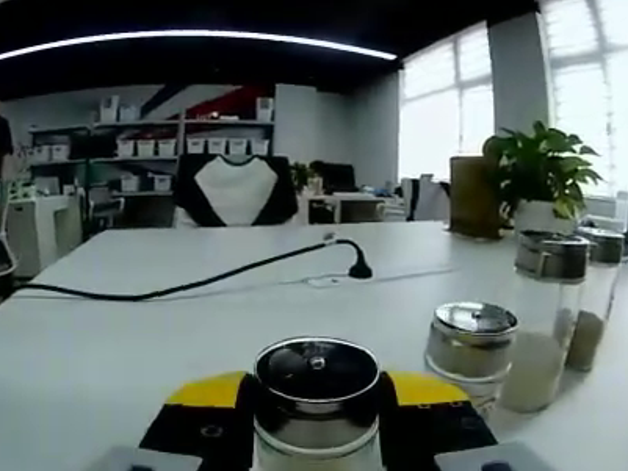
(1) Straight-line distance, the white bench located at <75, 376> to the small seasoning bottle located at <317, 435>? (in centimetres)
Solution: 21.9 centimetres or so.
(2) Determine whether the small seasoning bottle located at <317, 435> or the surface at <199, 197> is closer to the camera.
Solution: That would be the small seasoning bottle located at <317, 435>.
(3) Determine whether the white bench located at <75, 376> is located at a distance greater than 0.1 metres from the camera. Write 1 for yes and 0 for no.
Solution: 1
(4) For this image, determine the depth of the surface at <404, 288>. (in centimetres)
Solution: 45.7 centimetres, roughly.
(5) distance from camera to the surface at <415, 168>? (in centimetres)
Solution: Roughly 376.0 centimetres from the viewpoint.
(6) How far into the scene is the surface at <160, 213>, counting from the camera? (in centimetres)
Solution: Somewhere near 438.4 centimetres.
